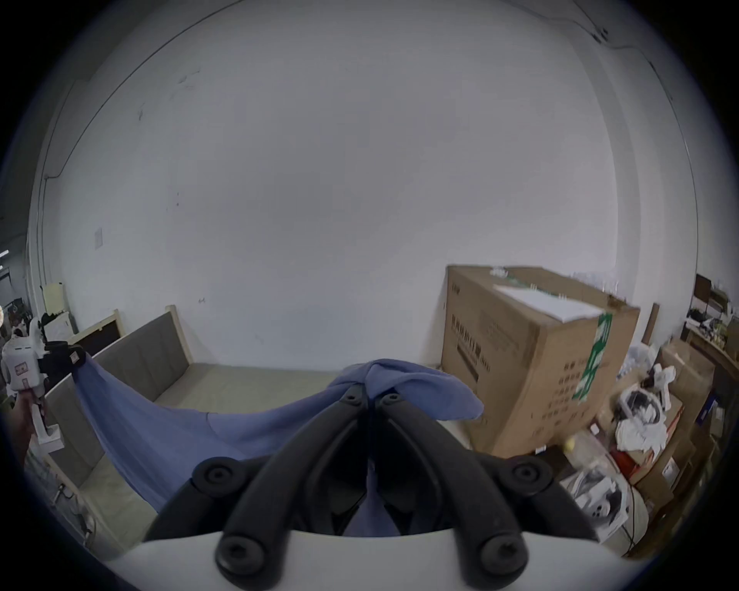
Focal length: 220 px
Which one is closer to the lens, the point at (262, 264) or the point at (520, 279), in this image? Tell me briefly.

The point at (520, 279), I think.

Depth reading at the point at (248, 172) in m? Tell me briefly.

About 0.793 meters.

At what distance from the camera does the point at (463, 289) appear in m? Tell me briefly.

About 0.754 meters from the camera.

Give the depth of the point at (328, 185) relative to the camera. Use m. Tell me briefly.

0.824 meters.

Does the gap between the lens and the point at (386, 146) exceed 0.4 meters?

Yes

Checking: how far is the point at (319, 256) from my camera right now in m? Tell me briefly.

0.914 meters.

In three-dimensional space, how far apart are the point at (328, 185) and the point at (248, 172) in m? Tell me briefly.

Around 0.396 meters.

